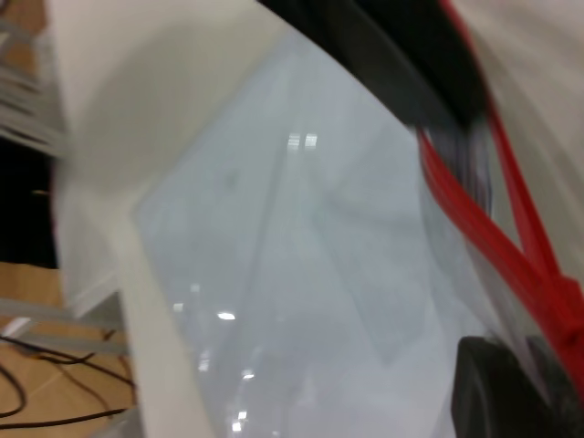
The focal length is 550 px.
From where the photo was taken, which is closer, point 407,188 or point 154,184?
point 407,188

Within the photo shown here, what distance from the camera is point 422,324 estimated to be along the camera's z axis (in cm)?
23.9

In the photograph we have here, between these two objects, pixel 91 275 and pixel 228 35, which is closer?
pixel 228 35

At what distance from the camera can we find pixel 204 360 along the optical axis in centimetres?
31.5

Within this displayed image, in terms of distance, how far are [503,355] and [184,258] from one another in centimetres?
25.7

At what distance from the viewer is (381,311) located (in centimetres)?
25.3

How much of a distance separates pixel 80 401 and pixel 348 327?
5.227 feet

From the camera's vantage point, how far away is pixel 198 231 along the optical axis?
34.3cm

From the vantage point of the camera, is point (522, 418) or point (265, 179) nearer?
point (522, 418)

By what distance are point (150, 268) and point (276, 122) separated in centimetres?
12.8

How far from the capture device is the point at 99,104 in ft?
1.470

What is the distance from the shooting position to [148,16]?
0.432 meters

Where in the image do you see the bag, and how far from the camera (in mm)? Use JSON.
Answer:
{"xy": [301, 274], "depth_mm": 286}

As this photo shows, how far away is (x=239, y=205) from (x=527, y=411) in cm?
24.8

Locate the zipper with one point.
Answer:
(493, 237)

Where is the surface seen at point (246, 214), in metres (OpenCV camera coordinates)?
(-0.023, -0.005, 0.320)

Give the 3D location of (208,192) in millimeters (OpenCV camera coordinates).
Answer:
(-49, -19, 345)

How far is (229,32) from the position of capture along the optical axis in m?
0.367

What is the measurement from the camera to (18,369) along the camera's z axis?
1.900 m
